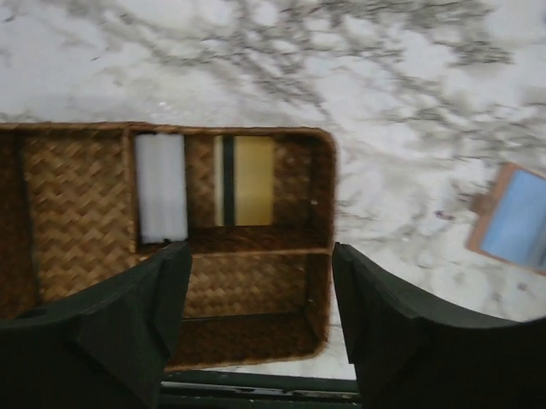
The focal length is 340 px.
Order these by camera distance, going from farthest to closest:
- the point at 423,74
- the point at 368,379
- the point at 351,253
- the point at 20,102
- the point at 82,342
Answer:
the point at 423,74 > the point at 20,102 > the point at 351,253 > the point at 368,379 > the point at 82,342

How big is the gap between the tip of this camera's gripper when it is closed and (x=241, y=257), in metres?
0.186

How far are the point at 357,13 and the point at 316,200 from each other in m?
0.178

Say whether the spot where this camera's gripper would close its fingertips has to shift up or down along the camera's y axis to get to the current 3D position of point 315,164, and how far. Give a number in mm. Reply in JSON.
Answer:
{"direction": "up", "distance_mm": 59}

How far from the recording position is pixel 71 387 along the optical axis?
64 mm

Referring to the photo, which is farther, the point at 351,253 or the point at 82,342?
the point at 351,253

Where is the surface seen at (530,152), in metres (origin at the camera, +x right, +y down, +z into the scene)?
(0.281, -0.062, 0.365)

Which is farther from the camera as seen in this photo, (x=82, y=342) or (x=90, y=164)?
(x=90, y=164)

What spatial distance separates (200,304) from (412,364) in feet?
0.972

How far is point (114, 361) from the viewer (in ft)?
0.253

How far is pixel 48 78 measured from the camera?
0.278 m

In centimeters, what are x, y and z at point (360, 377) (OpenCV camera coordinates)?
(2.6, 5.2, 10.2)

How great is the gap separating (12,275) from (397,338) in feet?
1.022

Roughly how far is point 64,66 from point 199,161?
0.135 meters

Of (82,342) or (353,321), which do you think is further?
(353,321)

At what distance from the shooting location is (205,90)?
0.983 feet

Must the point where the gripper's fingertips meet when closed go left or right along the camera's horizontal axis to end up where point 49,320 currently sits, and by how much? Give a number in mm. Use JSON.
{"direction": "left", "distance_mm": 36}

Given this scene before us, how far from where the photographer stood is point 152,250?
9.94 inches

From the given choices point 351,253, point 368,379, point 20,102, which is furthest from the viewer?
point 20,102

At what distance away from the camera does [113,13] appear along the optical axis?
27.6cm

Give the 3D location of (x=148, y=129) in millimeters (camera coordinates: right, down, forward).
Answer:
(-94, -58, 246)

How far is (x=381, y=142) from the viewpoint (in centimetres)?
33.5

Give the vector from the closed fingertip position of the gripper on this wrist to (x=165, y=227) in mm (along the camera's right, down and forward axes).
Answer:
(-80, -4, 112)

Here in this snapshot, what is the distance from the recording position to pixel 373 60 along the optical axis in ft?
1.043

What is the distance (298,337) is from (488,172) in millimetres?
270

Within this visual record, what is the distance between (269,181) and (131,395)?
9.81 inches

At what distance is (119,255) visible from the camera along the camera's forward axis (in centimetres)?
31.3
